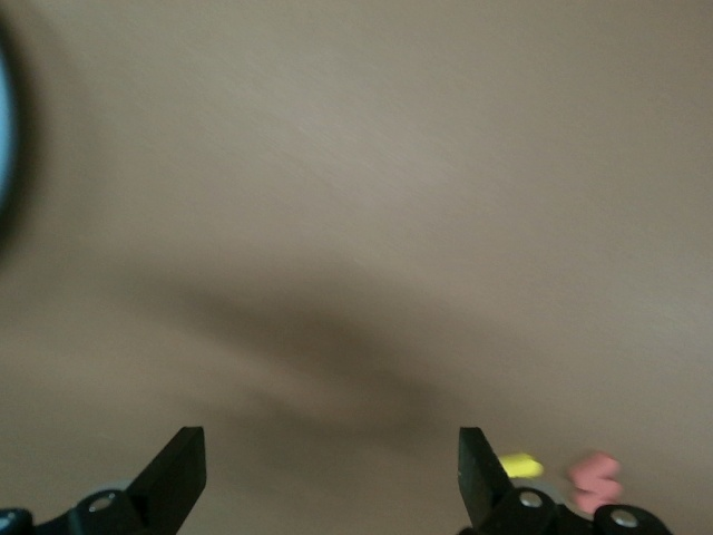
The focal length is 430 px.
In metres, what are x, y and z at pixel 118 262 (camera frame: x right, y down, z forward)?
(-0.123, -0.005, 0.219)

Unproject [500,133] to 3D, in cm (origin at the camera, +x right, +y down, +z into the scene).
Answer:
(7.3, -7.2, 22.2)

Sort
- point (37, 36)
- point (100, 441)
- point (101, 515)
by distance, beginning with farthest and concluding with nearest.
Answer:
point (100, 441) > point (37, 36) > point (101, 515)

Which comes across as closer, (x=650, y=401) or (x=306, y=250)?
(x=306, y=250)

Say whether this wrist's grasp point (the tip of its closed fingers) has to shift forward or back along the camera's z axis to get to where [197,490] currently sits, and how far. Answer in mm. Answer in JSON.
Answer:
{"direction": "back", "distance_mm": 21}

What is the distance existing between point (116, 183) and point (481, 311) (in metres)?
0.200

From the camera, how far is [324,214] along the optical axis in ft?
0.730

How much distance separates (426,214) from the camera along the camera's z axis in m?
0.225

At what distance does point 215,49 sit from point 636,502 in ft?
1.123

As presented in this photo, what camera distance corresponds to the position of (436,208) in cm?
22.5

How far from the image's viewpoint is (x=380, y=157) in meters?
0.220

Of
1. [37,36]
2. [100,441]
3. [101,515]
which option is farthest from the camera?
[100,441]

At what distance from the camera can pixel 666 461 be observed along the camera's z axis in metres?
0.252

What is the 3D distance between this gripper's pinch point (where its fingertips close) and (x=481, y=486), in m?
0.063

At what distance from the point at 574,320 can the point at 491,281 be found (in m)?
0.052

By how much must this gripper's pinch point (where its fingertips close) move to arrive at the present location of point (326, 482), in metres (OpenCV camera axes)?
(-0.008, 0.056, 0.078)

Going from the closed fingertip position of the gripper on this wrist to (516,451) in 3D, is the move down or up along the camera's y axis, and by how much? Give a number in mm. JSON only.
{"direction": "down", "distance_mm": 41}

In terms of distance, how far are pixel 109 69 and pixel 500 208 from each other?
8.13 inches

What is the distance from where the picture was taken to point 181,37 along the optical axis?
8.17 inches

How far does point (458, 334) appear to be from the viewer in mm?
235

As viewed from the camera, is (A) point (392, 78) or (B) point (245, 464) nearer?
(A) point (392, 78)

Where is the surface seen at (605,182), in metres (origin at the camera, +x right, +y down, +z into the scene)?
(0.131, -0.048, 0.228)

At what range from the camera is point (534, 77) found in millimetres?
219

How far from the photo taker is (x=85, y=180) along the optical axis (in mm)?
213

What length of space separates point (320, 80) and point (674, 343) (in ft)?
0.792

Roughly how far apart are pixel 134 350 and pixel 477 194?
198mm
